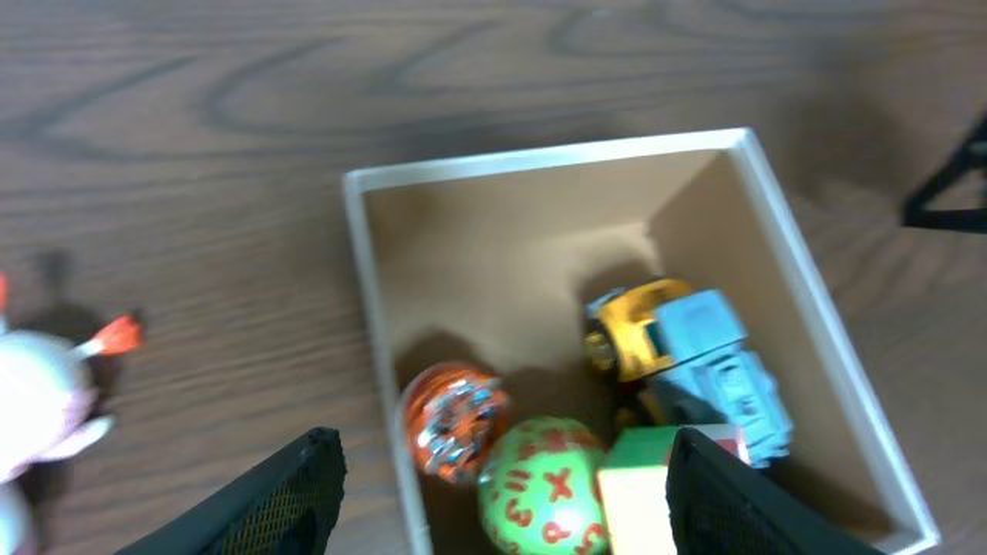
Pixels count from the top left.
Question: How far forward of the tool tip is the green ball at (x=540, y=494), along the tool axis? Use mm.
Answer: Around 65 mm to go.

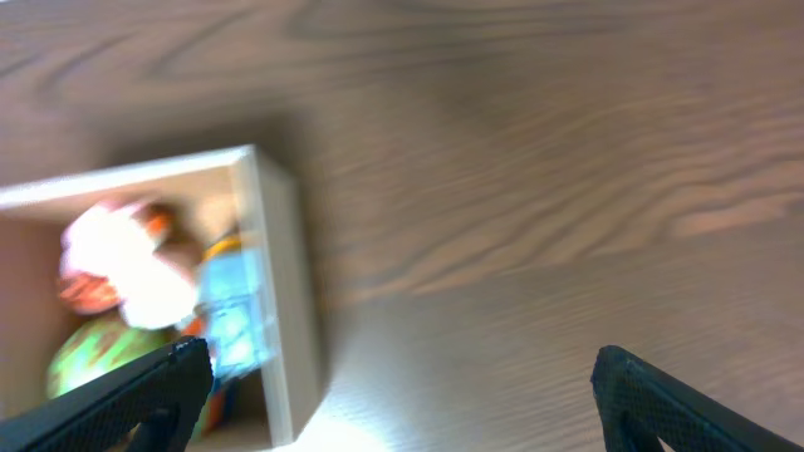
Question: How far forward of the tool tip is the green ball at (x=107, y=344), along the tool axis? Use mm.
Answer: Around 158 mm to go.

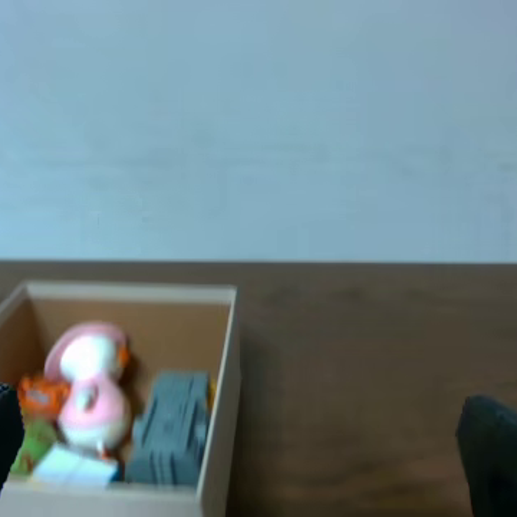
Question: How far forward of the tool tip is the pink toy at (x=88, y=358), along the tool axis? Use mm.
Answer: Around 233 mm to go.

